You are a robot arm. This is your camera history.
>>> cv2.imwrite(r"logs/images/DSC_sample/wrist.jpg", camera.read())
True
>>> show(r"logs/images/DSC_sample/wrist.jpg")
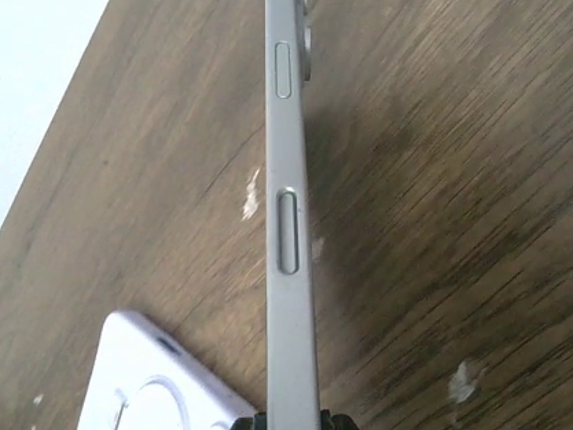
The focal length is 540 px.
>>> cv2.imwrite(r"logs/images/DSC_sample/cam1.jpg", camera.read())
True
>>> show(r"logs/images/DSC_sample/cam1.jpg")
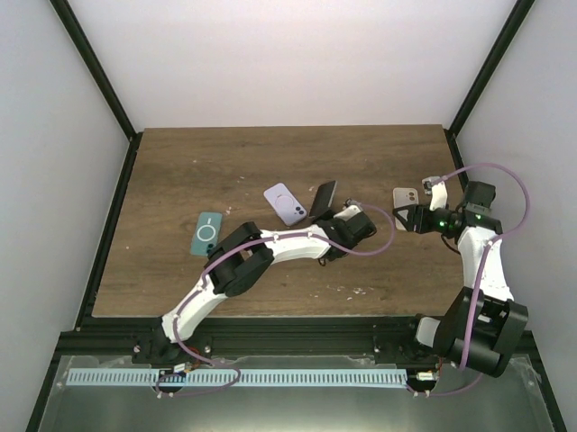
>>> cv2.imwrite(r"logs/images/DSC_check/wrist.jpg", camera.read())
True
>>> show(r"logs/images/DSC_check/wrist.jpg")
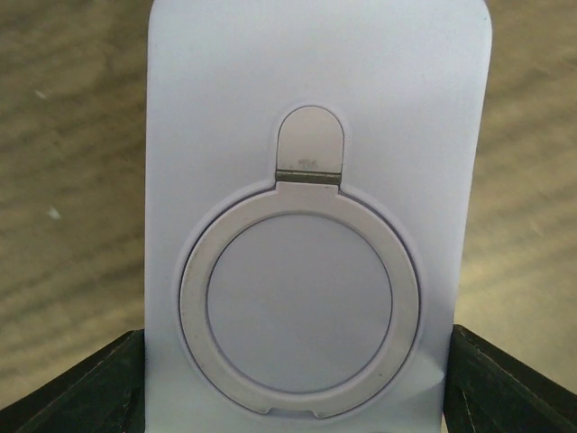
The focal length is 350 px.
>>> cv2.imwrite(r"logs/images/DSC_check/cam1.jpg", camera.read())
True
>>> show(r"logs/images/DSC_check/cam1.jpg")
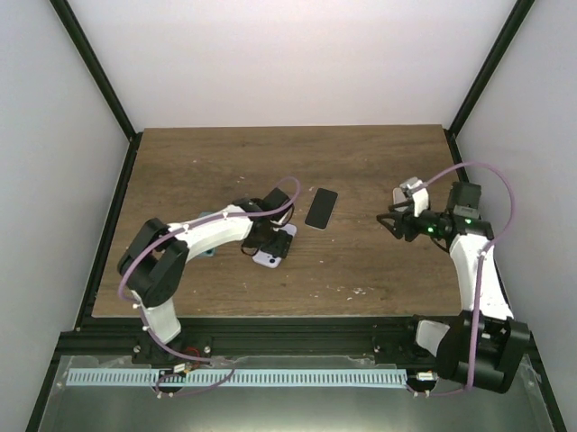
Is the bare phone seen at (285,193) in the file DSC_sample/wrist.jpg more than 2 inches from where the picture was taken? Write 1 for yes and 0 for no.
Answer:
1
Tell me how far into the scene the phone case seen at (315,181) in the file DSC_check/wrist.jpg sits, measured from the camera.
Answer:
3.1 inches.
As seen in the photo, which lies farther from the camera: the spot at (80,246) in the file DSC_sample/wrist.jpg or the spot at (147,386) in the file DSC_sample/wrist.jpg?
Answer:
The spot at (80,246) in the file DSC_sample/wrist.jpg.
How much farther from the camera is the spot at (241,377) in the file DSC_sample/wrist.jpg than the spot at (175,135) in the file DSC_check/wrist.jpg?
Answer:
4.3 inches.
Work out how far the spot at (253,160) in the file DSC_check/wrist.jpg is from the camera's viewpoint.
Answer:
3.1 inches.
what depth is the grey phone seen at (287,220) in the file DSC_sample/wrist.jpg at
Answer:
3.7 inches.
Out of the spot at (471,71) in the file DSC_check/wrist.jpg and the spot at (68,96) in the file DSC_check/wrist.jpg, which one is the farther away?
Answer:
The spot at (68,96) in the file DSC_check/wrist.jpg.
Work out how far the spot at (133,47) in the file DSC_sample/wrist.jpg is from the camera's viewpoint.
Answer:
14.0 inches.
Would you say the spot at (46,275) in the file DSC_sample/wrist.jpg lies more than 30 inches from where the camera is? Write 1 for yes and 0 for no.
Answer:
0
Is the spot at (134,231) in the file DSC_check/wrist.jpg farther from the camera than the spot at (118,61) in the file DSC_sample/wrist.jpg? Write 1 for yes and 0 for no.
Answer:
0
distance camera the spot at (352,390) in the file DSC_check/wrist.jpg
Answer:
3.3 inches.
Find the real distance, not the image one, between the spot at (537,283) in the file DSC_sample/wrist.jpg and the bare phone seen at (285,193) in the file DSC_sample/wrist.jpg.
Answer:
2.5 inches.
